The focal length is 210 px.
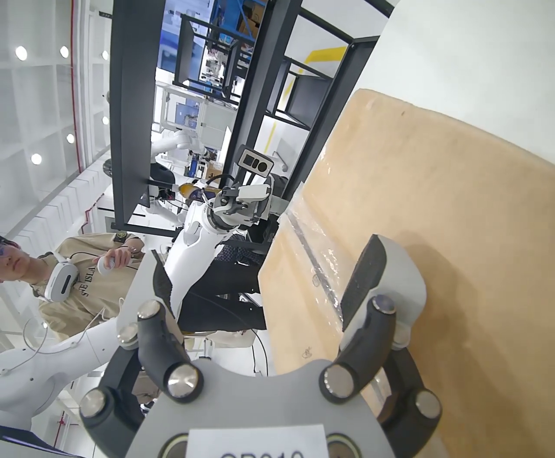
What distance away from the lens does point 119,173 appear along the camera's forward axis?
0.542 m

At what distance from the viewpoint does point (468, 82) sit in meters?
0.208

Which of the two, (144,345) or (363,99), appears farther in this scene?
(363,99)

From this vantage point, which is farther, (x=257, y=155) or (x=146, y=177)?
(x=146, y=177)

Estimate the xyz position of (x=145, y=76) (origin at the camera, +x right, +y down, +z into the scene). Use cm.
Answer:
(-35.4, -44.8, 54.6)

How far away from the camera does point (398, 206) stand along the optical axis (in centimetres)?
11.8

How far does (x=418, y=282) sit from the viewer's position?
0.076 m

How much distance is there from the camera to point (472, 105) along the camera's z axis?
0.205 metres

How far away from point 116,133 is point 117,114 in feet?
0.153

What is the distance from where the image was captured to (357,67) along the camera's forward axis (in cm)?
63.6

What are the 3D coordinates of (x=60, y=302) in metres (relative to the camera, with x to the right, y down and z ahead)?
(-0.802, 0.249, 0.762)

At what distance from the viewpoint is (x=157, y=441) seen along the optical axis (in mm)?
49

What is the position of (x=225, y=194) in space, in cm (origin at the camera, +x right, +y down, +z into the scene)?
(-6.8, -5.7, 30.6)

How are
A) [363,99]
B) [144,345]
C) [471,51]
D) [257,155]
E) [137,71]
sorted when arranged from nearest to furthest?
[144,345] → [363,99] → [471,51] → [257,155] → [137,71]

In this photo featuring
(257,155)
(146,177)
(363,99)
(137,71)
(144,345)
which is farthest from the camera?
(146,177)

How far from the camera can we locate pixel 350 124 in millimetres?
160

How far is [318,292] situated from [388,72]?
387mm

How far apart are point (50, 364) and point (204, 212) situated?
437 mm

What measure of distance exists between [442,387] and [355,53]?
895mm

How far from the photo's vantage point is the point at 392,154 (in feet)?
0.408

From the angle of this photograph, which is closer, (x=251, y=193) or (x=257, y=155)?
(x=251, y=193)

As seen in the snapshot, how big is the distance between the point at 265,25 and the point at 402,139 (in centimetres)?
73.7

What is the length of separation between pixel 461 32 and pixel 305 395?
40.4 centimetres
